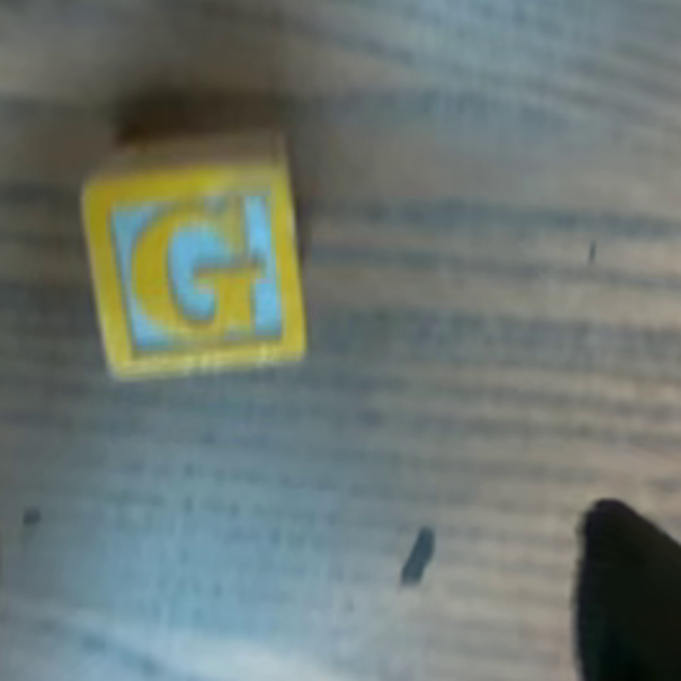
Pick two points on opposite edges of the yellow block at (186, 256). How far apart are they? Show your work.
Real size: about 2.9 cm
Endpoints: (91, 266), (294, 245)
Size in the image = sqrt((294 - 91)^2 + (266 - 245)^2) = 204 px
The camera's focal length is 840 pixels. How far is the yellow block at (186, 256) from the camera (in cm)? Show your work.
Distance = focal length * real size / size in the image = 840 * 2.9 / 204 = 11.9 cm
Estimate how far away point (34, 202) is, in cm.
14.9
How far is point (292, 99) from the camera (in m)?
0.14
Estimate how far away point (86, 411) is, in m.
0.16
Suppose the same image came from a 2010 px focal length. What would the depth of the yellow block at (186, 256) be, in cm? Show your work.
Distance = focal length * real size / size in the image = 2010 * 2.9 / 204 = 28.6 cm
